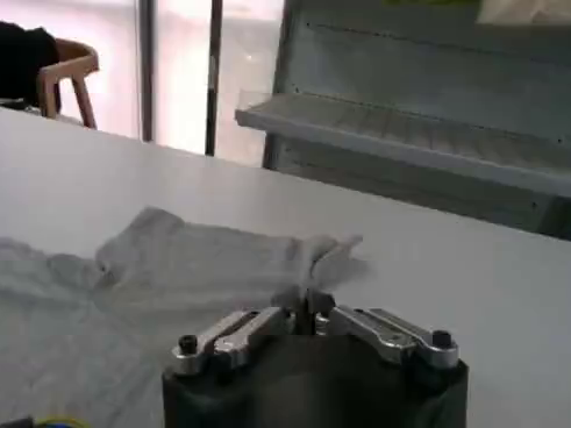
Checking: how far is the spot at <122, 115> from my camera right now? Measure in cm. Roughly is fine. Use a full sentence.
From the lens, the spot at <122, 115> is about 184 cm away.
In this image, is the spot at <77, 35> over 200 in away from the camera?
no
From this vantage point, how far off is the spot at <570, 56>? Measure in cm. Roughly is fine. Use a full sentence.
Along the camera's viewing axis, the spot at <570, 56> is 101 cm out.
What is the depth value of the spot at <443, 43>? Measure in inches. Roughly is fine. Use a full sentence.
From the viewpoint of this photo, the spot at <443, 43> is 43 in away.
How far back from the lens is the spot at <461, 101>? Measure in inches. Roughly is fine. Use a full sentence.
From where the picture was taken, the spot at <461, 101> is about 34 in away.
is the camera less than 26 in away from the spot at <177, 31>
no
